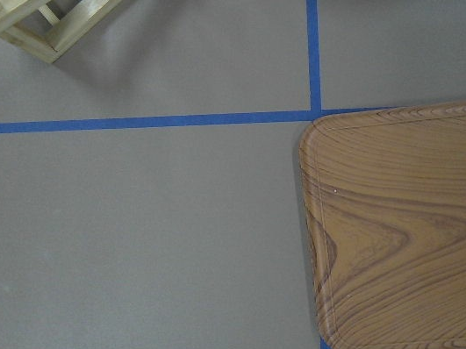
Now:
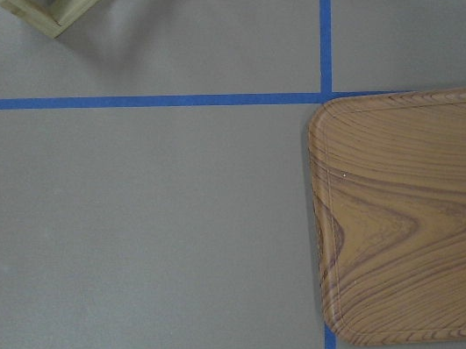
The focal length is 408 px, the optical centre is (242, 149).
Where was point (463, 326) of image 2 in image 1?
[456, 337]
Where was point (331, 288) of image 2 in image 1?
[325, 301]
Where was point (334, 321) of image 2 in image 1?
[329, 334]
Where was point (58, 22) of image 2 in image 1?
[54, 48]
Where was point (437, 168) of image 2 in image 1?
[425, 182]
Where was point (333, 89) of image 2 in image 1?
[323, 107]
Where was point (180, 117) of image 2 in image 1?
[174, 137]
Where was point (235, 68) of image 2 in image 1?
[227, 89]
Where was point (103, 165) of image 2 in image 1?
[100, 185]
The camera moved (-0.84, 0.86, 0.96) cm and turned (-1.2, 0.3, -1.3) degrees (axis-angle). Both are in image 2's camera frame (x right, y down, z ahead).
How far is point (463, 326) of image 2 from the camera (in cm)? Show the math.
In image 1: (456, 337)
Lens distortion: small
Without the rotation = (456, 337) rotated by (1.2, -0.3, 1.3) degrees = (447, 331)
Disparity in x = 447 - 463 = -16 px
Pixels from centre = 447 - 242 = 205 px
Depth = (focal length * move right - pixels from centre * move ahead) / disparity = (408 * (-0.84) - 205 * 0.96) / (-16) = (-342.72 - 196.8) / (-16) = -539.52 / (-16) = 33.7 cm
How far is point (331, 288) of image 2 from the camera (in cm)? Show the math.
In image 1: (325, 301)
Lens distortion: small
Without the rotation = (325, 301) rotated by (1.2, -0.3, 1.3) degrees = (319, 293)
Disparity in x = 319 - 331 = -12 px
Pixels from centre = 319 - 242 = 77 px
Depth = (focal length * move right - pixels from centre * move ahead) / disparity = (408 * (-0.84) - 77 * 0.96) / (-12) = (-342.72 - 73.92) / (-12) = -416.64 / (-12) = 34.7 cm
